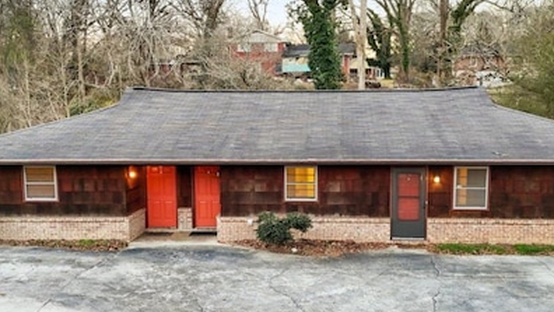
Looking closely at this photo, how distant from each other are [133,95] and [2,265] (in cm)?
778

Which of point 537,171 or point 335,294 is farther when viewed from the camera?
point 537,171

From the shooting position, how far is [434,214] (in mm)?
15059

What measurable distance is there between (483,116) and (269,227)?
7.42 meters

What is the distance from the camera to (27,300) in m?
11.1

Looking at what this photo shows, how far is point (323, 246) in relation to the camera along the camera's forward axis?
14.9 m

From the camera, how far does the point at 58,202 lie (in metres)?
15.8

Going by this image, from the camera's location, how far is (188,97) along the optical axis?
19799 mm

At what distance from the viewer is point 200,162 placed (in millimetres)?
14821

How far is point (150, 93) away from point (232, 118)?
12.3 feet

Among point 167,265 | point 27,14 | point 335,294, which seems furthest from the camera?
point 27,14

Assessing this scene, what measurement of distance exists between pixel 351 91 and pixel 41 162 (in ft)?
33.2

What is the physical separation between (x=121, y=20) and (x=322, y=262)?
64.0ft

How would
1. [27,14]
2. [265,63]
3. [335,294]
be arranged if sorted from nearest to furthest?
[335,294], [27,14], [265,63]

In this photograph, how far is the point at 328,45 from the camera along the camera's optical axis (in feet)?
104

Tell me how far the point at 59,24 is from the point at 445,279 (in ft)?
74.5

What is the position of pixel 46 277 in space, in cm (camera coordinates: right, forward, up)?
(-501, 1257, -266)

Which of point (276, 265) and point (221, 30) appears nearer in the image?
point (276, 265)

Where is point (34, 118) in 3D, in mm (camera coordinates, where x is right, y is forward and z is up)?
(-10585, 25643, 1621)

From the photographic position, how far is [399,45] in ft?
142

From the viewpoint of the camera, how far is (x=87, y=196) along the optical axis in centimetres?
1567

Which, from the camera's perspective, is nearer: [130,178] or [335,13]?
[130,178]

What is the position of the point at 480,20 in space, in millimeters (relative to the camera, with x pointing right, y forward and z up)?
(13718, 38609, 9111)
